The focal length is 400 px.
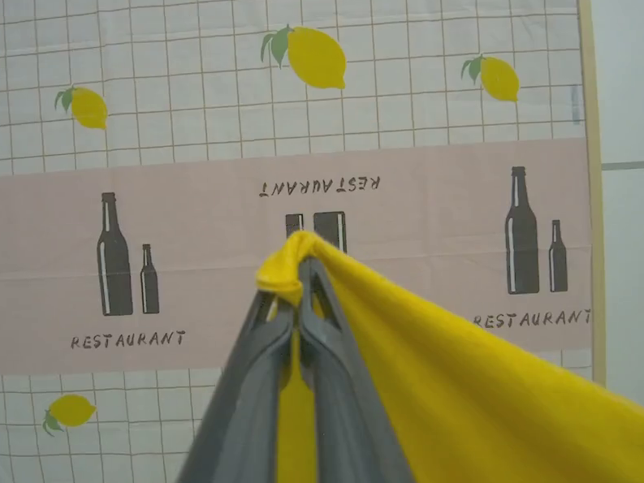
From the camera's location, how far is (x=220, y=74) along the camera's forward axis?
57.0cm

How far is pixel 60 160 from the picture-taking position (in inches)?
21.73

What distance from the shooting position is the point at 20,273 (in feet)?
1.80

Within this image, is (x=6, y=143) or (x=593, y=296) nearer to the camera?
(x=6, y=143)

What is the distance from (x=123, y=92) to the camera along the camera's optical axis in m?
0.56

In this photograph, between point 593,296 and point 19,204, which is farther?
point 593,296

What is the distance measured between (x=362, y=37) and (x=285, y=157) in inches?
8.16

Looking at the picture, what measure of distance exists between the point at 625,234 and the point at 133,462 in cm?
96.5

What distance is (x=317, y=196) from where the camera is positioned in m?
0.58

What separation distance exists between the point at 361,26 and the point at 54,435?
2.541ft

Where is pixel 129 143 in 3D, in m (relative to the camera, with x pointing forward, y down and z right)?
(0.560, -0.147, -0.286)

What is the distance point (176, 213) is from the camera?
0.57 metres

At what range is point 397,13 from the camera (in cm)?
58.8

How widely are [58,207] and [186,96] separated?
254mm

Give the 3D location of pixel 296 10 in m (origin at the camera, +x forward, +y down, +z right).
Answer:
(0.577, -0.339, -0.039)

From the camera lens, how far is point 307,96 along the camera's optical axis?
0.58 metres
